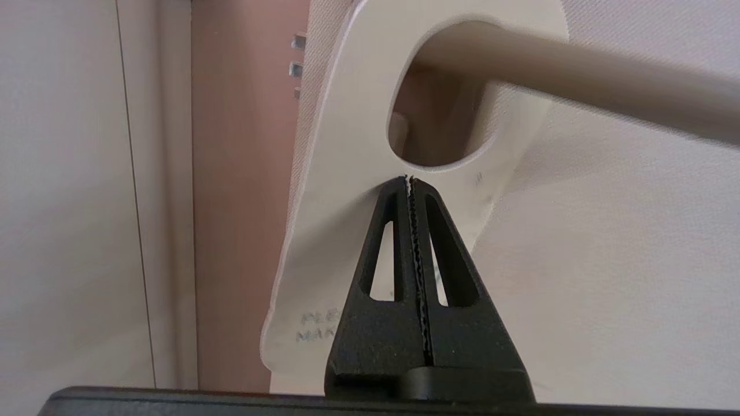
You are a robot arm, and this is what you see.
Which is the closer of the two, pixel (141, 353) or pixel (172, 52)?

pixel (172, 52)

Checking: how far is pixel (144, 223) from my camera right now, in m? Number only.

0.568

What's the spatial distance between pixel (33, 43) and pixel (144, 223), in m? Number only.

0.266

Find the distance between pixel (89, 309) and the camera. Give it in m. Number only.

0.536

Looking from the camera, how much further away is pixel (183, 368) than pixel (33, 43), in m? Number only.

0.347

I want to know how far pixel (102, 39) is from the camera. Give it in m. Number only.

0.437

What is the distance between pixel (172, 52) and pixel (141, 353), measured point to point, in m? Number only.

0.497

